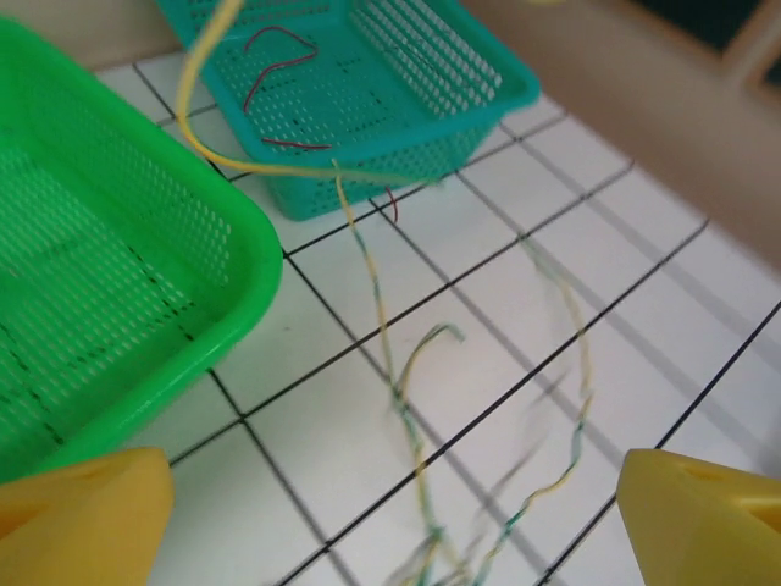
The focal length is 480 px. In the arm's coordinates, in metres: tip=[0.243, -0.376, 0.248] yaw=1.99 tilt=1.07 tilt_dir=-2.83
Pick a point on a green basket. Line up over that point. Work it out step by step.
Green basket: pixel (139, 265)
Where the gripper would land: (316, 573)
Error right in the image ≈ -0.156 m
Error up in the image ≈ 0.207 m
Image right, in the arm's axes = (cos(yaw), sin(yaw)) = (cos(1.99), sin(1.99)) = (-0.407, 0.913)
Image up, in the arm's axes = (-sin(yaw), cos(yaw)) = (-0.913, -0.407)
Move = error right · image right + error up · image up = -0.156 · (-0.407, 0.913) + 0.207 · (-0.913, -0.407) = (-0.125, -0.227) m
New position = tip + move = (0.243, -0.376) + (-0.125, -0.227) = (0.118, -0.603) m
Length of the move = √((-0.125)² + (-0.227)²) = 0.259 m
Lined up before moving (within 0.02 m)? 0.259 ≥ 0.02, so no
